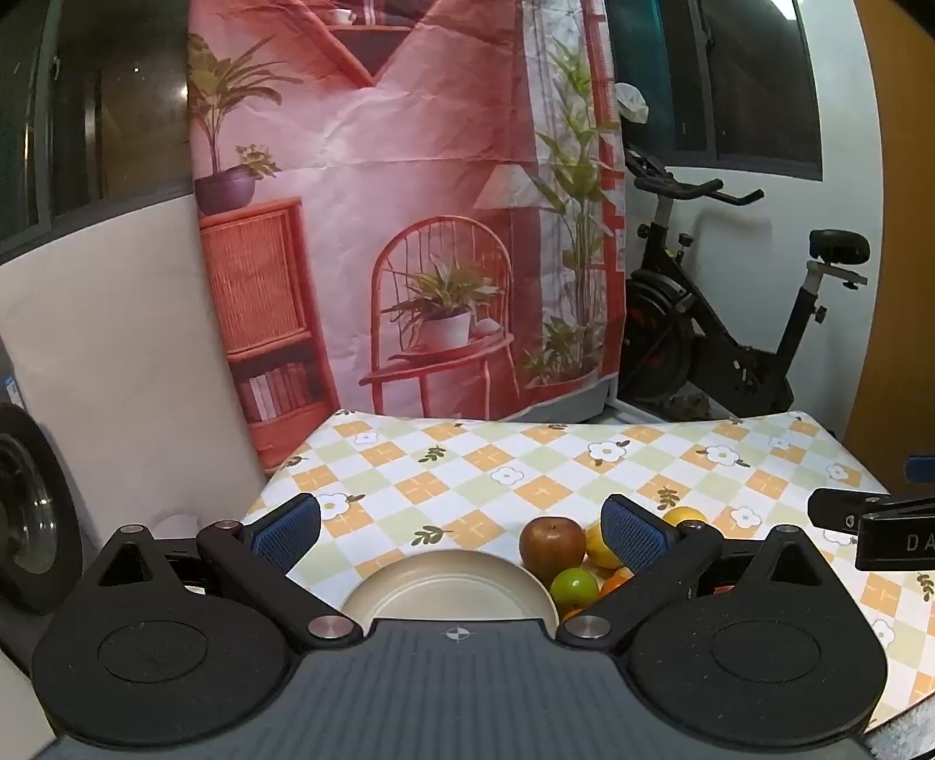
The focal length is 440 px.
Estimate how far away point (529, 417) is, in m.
1.370
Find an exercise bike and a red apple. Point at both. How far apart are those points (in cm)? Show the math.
Exercise bike: at (676, 341), depth ≈ 140.8 cm
Red apple: at (550, 542), depth ≈ 39.3 cm
Gap in the image plane ≈ 76.3 cm
Depth gap = 140.8 - 39.3 = 101.5 cm
Total distance = √(gap in the image plane² + depth gap²) = √(76.3² + 101.5²) = 127.0 cm
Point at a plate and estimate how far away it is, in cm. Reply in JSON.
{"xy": [443, 584], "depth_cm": 41.1}
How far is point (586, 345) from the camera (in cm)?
141.6
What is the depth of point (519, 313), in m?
1.222
